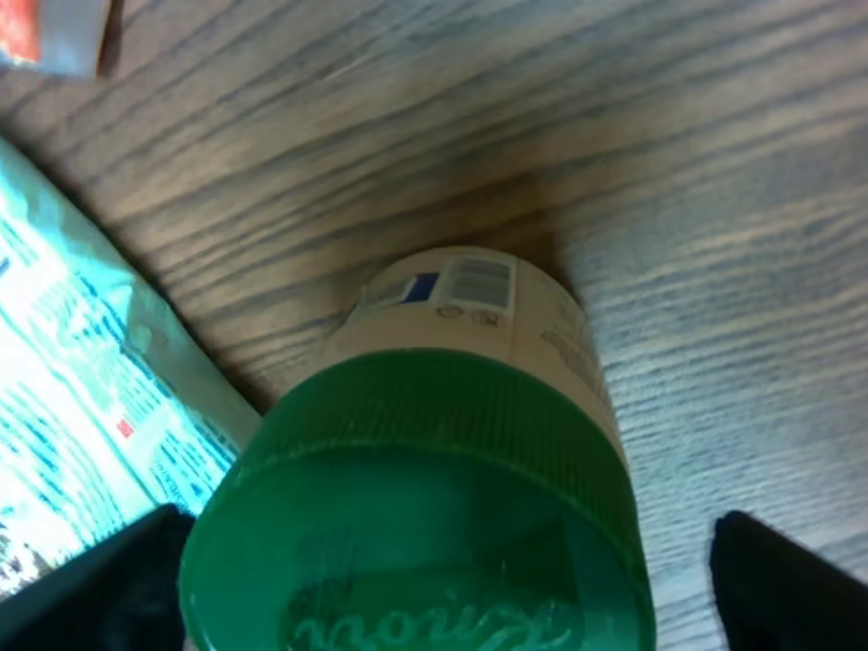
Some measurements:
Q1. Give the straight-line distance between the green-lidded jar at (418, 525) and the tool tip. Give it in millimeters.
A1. 29mm

